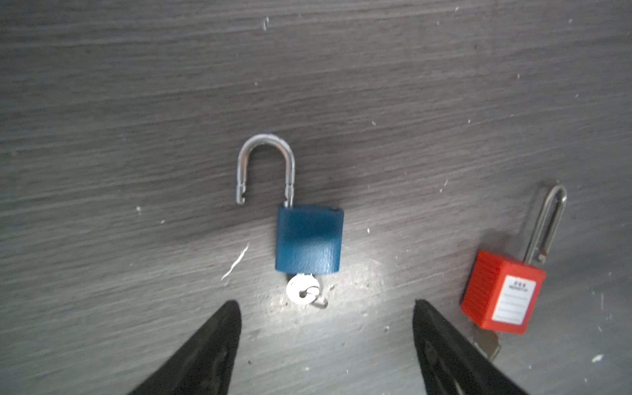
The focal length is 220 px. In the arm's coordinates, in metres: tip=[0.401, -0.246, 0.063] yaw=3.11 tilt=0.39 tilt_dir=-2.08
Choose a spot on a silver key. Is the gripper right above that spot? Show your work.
Silver key: at (302, 292)
Spot straight below the gripper: (311, 278)
Error right in the picture ≈ -0.004 m
Error up in the picture ≈ -0.013 m
Picture right, in the arm's axes = (cos(yaw), sin(yaw)) = (cos(3.11), sin(3.11)) = (-1.000, 0.032)
Picture up, in the arm's axes = (-sin(yaw), cos(yaw)) = (-0.032, -1.000)
Move = error right * picture right + error up * picture up = -0.004 * (-1.000, 0.032) + (-0.013) * (-0.032, -1.000) = (0.004, 0.013) m
Target = tip + move = (0.401, -0.246) + (0.004, 0.013) = (0.405, -0.233) m
Length of the move = sqrt(0.004^2 + 0.013^2) = 0.014 m
Lined up (within 0.02 m)? 0.014 < 0.02, so yes
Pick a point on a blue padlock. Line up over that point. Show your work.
Blue padlock: at (308, 241)
Spot straight below the gripper: (311, 278)
Error right in the picture ≈ -0.002 m
Error up in the picture ≈ 0.021 m
Picture right, in the arm's axes = (cos(yaw), sin(yaw)) = (cos(3.11), sin(3.11)) = (-1.000, 0.032)
Picture up, in the arm's axes = (-sin(yaw), cos(yaw)) = (-0.032, -1.000)
Move = error right * picture right + error up * picture up = -0.002 * (-1.000, 0.032) + 0.021 * (-0.032, -1.000) = (0.001, -0.021) m
Target = tip + move = (0.401, -0.246) + (0.001, -0.021) = (0.402, -0.267) m
Length of the move = sqrt(0.001^2 + (-0.021)^2) = 0.021 m
Lined up already (within 0.02 m)? 0.021 >= 0.02, so no
